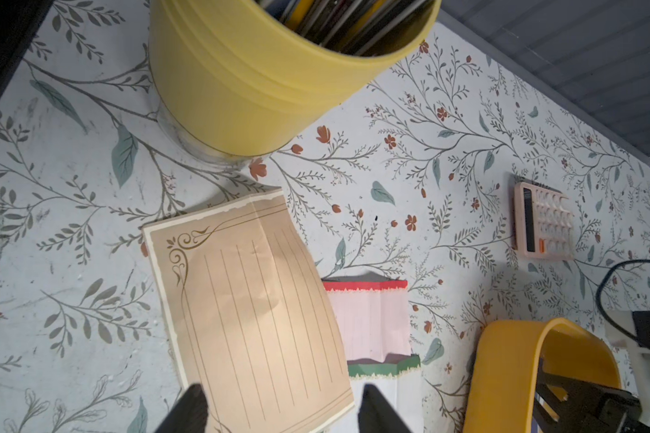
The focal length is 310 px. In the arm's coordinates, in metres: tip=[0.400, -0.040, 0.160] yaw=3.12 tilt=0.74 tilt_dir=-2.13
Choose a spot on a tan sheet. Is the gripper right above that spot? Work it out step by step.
Tan sheet: pixel (255, 321)
Going straight down, the gripper lands at: (196, 328)
Gap right in the image ~ 0.041 m
Gap up in the image ~ 0.003 m
Image right, in the arm's axes = (cos(yaw), sin(yaw)) = (cos(3.12), sin(3.12)) = (-1.000, 0.022)
Image up, in the arm's axes = (-sin(yaw), cos(yaw)) = (-0.022, -1.000)
Move = gap right * image right + gap up * image up = 0.041 * (-1.000, 0.022) + 0.003 * (-0.022, -1.000) = (-0.041, -0.002) m
Goal = tip + move = (0.400, -0.040) + (-0.041, -0.002) = (0.359, -0.042) m
Length of the move = sqrt((-0.041)**2 + (-0.002)**2) = 0.041 m
Lined up (within 0.02 m)? 0.041 >= 0.02, so no
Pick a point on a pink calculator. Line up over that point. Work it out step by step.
Pink calculator: pixel (542, 220)
Going straight down, the gripper lands at: (196, 328)
Gap right in the image ~ 0.416 m
Gap up in the image ~ 0.096 m
Image right, in the arm's axes = (cos(yaw), sin(yaw)) = (cos(3.12), sin(3.12)) = (-1.000, 0.022)
Image up, in the arm's axes = (-sin(yaw), cos(yaw)) = (-0.022, -1.000)
Move = gap right * image right + gap up * image up = 0.416 * (-1.000, 0.022) + 0.096 * (-0.022, -1.000) = (-0.418, -0.087) m
Goal = tip + move = (0.400, -0.040) + (-0.418, -0.087) = (-0.018, -0.127) m
Length of the move = sqrt((-0.418)**2 + (-0.087)**2) = 0.427 m
Lined up to begin with (within 0.02 m)? 0.427 >= 0.02, so no
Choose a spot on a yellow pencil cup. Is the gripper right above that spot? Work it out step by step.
Yellow pencil cup: pixel (245, 68)
Going straight down, the gripper lands at: (196, 328)
Gap right in the image ~ -0.010 m, after correcting for the viewing angle (in raw pixels, the point is right of the landing spot)
Gap up in the image ~ 0.105 m
Image right, in the arm's axes = (cos(yaw), sin(yaw)) = (cos(3.12), sin(3.12)) = (-1.000, 0.022)
Image up, in the arm's axes = (-sin(yaw), cos(yaw)) = (-0.022, -1.000)
Move = gap right * image right + gap up * image up = -0.010 * (-1.000, 0.022) + 0.105 * (-0.022, -1.000) = (0.008, -0.105) m
Goal = tip + move = (0.400, -0.040) + (0.008, -0.105) = (0.408, -0.145) m
Length of the move = sqrt(0.008**2 + (-0.105)**2) = 0.105 m
Lined up (within 0.02 m)? 0.105 >= 0.02, so no
